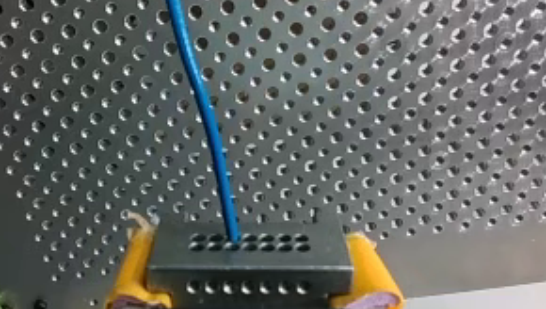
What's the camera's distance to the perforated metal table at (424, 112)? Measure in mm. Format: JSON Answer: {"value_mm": 390}
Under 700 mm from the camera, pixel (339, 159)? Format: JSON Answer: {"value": true}
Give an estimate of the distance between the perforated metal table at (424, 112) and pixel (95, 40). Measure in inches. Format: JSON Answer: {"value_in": 9}
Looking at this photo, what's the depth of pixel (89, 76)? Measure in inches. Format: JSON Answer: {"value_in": 14}
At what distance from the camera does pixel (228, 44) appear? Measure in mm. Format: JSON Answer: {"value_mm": 359}
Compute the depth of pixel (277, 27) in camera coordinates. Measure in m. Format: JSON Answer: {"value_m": 0.36}
